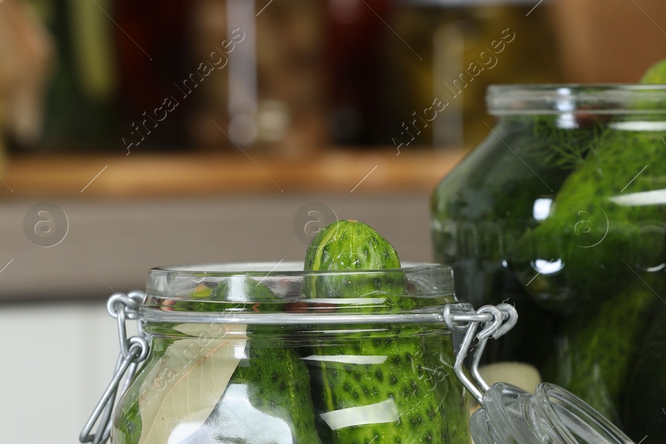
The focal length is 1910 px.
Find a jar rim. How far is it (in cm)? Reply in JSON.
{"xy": [299, 293], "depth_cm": 51.9}
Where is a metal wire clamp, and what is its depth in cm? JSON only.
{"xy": [141, 345], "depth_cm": 55.5}
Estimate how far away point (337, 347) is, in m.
0.522
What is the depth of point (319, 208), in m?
1.134
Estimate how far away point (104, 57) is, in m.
1.345
